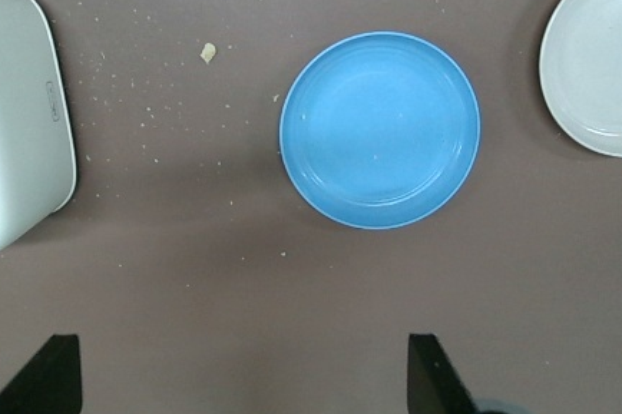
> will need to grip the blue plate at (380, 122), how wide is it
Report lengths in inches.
8
